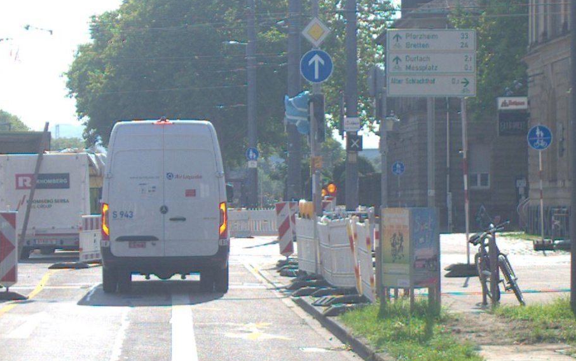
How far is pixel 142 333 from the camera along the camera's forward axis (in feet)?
77.2

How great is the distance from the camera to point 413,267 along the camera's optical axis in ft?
80.2

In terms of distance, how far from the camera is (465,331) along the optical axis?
22154 millimetres

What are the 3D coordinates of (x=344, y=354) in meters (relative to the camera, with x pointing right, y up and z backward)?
(0.55, -1.66, -21.02)

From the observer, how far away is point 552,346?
67.6 feet

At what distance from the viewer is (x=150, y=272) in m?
33.1

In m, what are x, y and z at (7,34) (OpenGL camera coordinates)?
(-6.76, 3.49, -52.46)

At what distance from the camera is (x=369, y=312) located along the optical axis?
24.5m

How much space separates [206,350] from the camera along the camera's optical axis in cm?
2111

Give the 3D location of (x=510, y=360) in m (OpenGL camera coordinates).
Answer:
(1.88, -1.51, -18.53)

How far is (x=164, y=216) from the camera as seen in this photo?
3266 centimetres

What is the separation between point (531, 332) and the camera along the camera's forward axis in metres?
21.9
